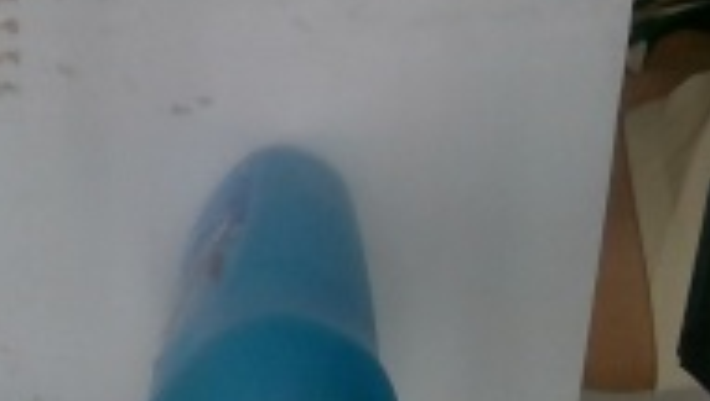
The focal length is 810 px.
Input: Who's closer to the camera, the spot at (128,317) or the spot at (328,202)?
Output: the spot at (328,202)
Input: How far away from the viewer does the spot at (91,284) sit? (Unit: centimetres) Round it.
Output: 30 cm
Input: depth of the spot at (50,258)
(Unit: centimetres) Round it.
Output: 30 cm
Input: Looking at this photo, what's the depth of the spot at (414,12)? (Unit: centimetres) Round it.
Output: 28 cm
Input: how far away is the spot at (436,109) from the camera in this shot
(Unit: centimetres) Round it.
Output: 29 cm
Input: Range to the spot at (470,176)? (Unit: centimetres) Round it.
Output: 30 cm
Input: Please estimate how far the spot at (91,284) lies from the spot at (436,109). (Unit: centimetres) Round it.
Output: 14 cm
